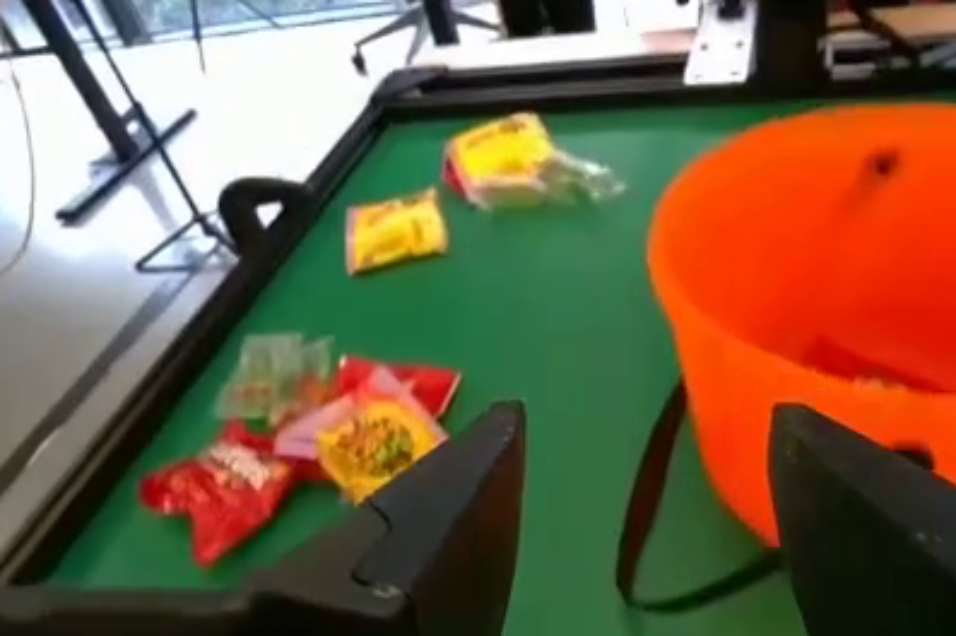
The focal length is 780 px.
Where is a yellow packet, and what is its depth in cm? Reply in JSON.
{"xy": [393, 232], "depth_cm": 56.2}
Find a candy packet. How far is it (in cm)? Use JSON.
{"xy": [506, 169], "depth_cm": 59.2}
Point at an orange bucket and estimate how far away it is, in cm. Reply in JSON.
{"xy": [935, 271], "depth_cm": 36.1}
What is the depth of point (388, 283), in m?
0.534
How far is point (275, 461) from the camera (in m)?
0.404
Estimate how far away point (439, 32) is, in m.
2.299
